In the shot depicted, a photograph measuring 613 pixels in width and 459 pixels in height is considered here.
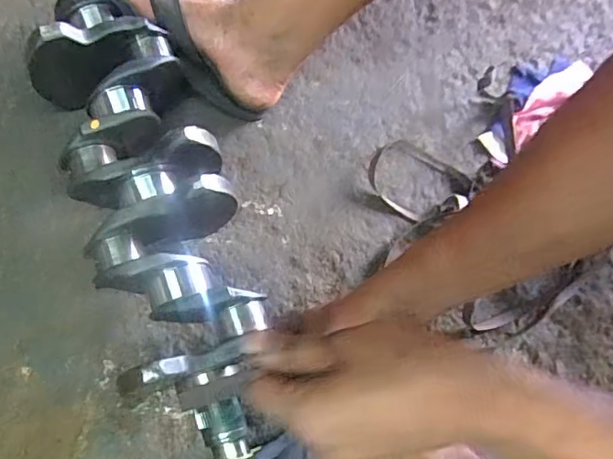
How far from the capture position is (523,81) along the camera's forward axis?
0.77 m

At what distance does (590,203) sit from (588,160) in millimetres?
24

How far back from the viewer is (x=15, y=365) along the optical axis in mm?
537

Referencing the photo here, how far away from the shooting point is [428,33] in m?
0.79

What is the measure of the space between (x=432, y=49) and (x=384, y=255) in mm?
297

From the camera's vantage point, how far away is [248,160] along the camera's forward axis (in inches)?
26.32

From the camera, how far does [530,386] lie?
254 millimetres

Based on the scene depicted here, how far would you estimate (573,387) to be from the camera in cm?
25.6

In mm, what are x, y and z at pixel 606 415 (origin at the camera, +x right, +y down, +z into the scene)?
(123, 80, 247)

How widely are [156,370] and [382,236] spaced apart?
330 millimetres

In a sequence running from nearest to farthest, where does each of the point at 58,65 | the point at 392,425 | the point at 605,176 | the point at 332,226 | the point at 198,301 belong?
the point at 392,425 < the point at 605,176 < the point at 198,301 < the point at 58,65 < the point at 332,226

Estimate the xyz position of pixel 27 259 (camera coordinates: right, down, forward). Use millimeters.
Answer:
(-320, 34, 577)

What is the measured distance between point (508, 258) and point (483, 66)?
1.598 feet

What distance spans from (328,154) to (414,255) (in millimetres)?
329

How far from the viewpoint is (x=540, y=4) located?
83.9cm

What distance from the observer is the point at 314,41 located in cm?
62.5

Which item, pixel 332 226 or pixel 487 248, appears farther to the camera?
pixel 332 226

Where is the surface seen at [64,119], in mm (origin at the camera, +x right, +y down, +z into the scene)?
(-293, -132, 632)

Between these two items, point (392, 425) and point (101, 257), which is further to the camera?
point (101, 257)

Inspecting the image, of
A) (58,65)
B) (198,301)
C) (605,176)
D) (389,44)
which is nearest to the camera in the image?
(605,176)

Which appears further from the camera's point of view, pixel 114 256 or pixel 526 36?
pixel 526 36

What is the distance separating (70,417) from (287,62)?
1.510 ft

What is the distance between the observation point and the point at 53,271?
1.895 ft
